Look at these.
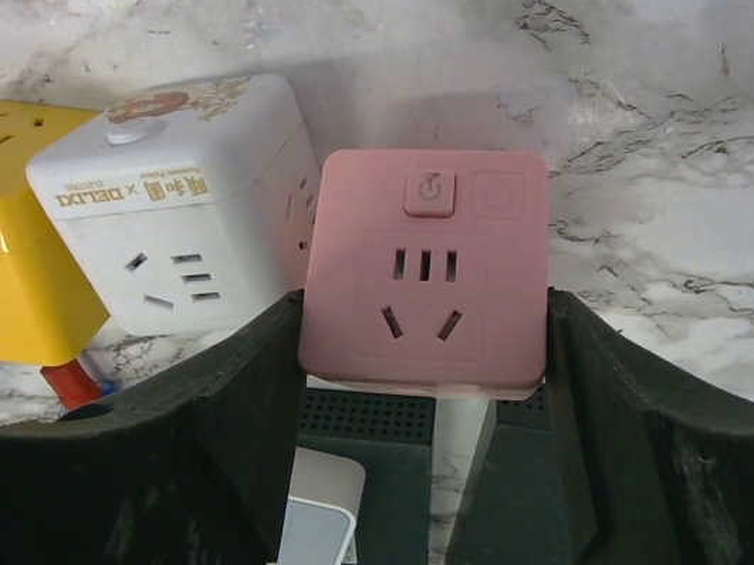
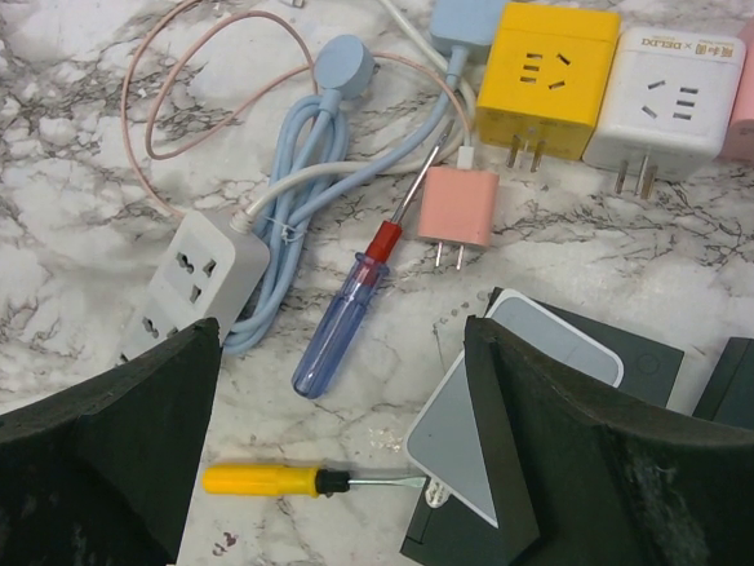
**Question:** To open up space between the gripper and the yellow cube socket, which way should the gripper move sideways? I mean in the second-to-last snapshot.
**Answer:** Right.

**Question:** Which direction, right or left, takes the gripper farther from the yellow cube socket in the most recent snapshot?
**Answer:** Left.

